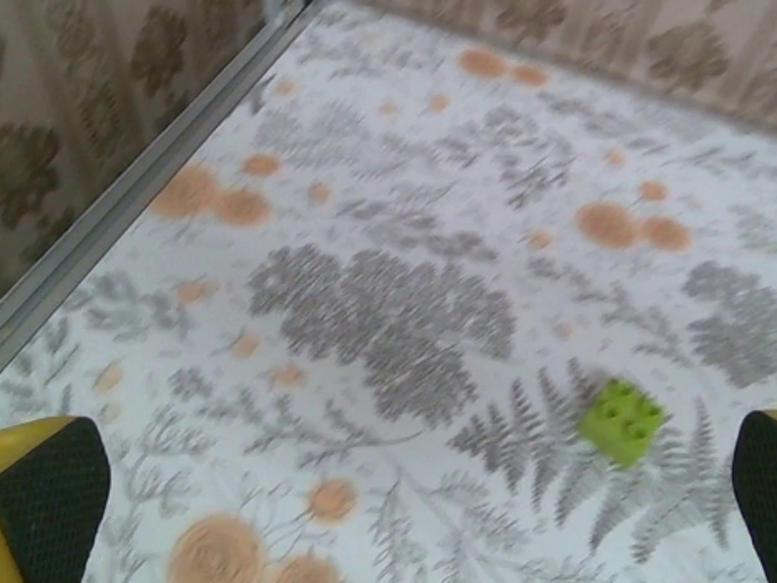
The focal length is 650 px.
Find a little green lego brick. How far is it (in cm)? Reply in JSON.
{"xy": [623, 421], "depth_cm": 32.5}
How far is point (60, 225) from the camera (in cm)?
43.5
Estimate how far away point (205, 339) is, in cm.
34.9
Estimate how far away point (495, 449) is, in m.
0.328
